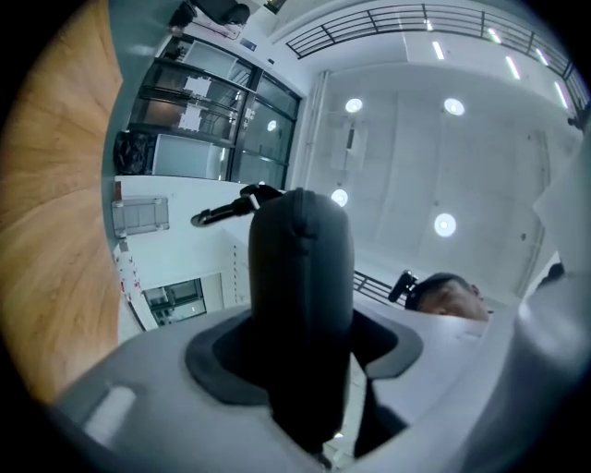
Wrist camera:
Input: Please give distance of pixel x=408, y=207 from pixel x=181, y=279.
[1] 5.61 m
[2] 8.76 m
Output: 1
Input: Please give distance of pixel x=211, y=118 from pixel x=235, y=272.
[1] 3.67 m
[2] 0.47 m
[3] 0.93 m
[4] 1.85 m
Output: 1
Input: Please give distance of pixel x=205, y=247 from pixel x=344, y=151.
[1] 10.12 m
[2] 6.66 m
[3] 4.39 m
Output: 3
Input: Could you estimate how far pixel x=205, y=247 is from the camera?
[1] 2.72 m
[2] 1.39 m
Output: 1
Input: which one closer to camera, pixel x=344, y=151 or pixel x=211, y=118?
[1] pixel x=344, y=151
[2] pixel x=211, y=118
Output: 2
